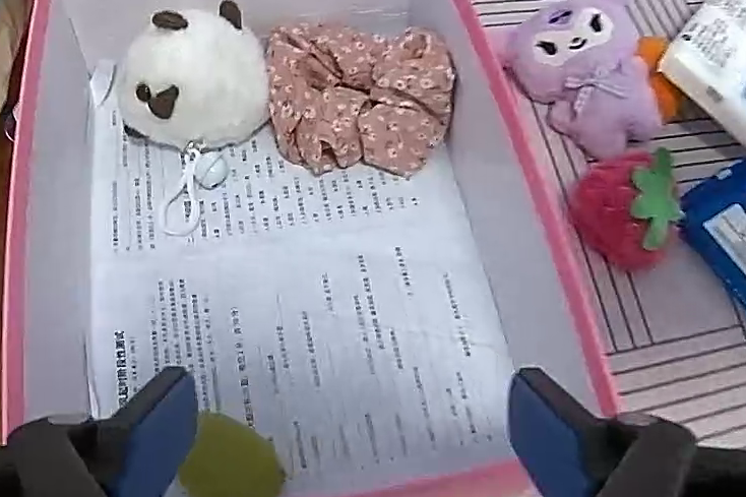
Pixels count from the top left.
**Suppose a robot labels objects in order along a horizontal pass, and the red strawberry plush at (625, 209) gets a later label than the white plush at (190, 81). Did it start at the left or right?**
left

**Which edge of the image, left or right, should be trimmed inward to remove the red strawberry plush at (625, 209) while keeping the white plush at (190, 81)?**
right

